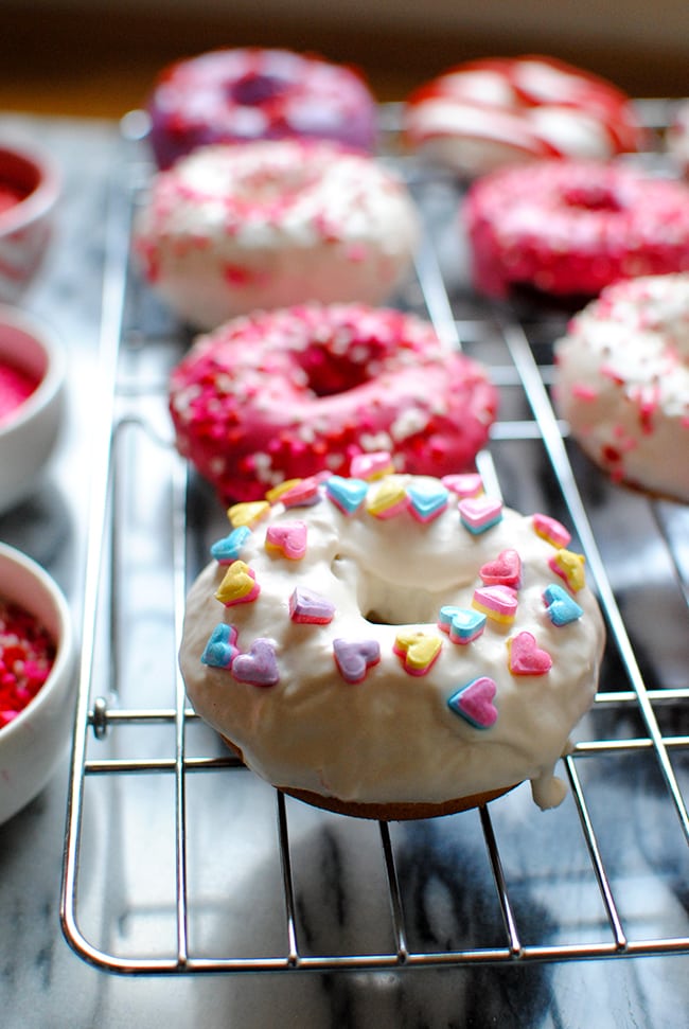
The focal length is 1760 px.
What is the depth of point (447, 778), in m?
0.360
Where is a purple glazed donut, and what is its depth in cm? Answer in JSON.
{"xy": [258, 101], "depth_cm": 60.8}
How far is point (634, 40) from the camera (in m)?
0.768
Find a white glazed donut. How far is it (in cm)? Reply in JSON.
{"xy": [393, 642], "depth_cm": 36.9}
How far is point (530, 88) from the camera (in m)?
0.624
